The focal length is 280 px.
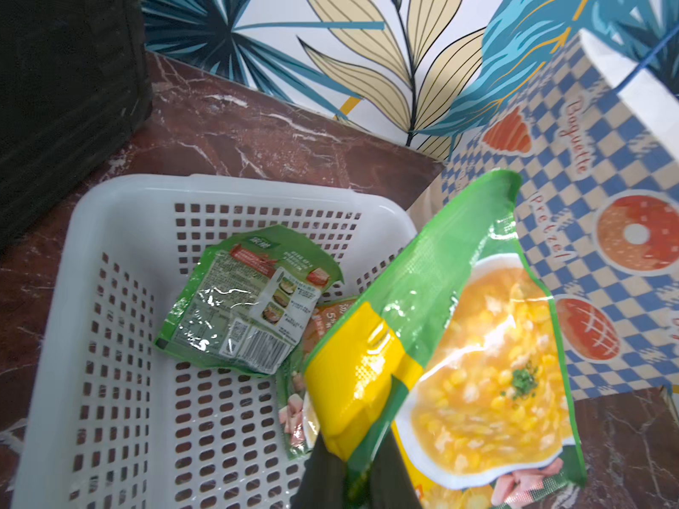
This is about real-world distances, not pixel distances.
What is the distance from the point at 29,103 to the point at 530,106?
37.4cm

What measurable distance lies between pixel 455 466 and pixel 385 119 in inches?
21.17

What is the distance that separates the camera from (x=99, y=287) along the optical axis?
0.587 ft

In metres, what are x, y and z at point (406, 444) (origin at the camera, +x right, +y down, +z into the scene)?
(0.025, 0.065, 0.104)

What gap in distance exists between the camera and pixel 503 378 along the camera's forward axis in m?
0.106

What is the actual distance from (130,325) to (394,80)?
1.608 feet

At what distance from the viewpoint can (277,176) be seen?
393 millimetres

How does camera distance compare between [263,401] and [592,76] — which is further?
[263,401]

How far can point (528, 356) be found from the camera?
10.7 centimetres

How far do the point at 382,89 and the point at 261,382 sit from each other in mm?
468

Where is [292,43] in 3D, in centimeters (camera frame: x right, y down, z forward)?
(-7.0, -29.8, 43.2)

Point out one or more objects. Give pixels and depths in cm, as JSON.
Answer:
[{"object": "green packet", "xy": [246, 304], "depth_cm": 25.9}]

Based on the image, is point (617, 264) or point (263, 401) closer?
point (617, 264)

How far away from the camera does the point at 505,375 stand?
10.6 centimetres

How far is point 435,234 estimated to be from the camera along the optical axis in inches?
3.23

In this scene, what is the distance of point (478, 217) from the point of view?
0.087m

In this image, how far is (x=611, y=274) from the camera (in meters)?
0.192
